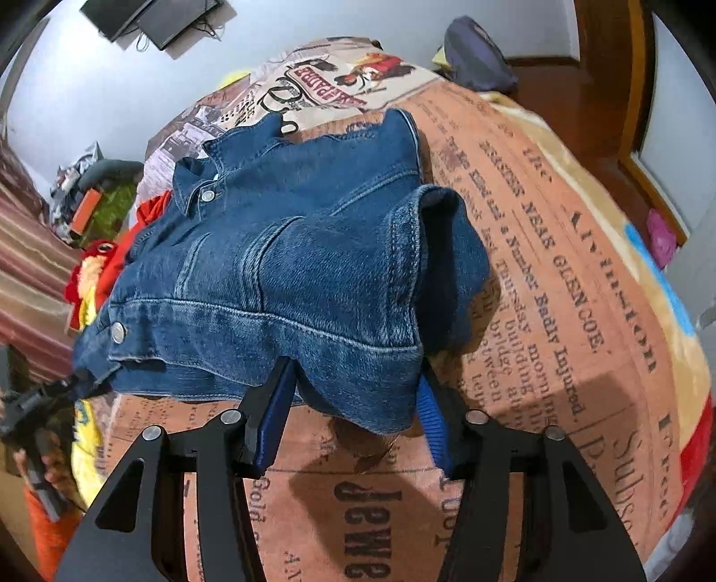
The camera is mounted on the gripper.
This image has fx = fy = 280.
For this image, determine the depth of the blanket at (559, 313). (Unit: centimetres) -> around 11.3 cm
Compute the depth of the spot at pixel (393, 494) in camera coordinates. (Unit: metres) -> around 0.099 m
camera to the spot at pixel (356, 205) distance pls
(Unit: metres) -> around 0.181 m
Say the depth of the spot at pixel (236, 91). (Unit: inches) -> around 22.0 in
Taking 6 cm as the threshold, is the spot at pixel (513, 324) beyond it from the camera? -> yes
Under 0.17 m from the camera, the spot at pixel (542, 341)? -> yes
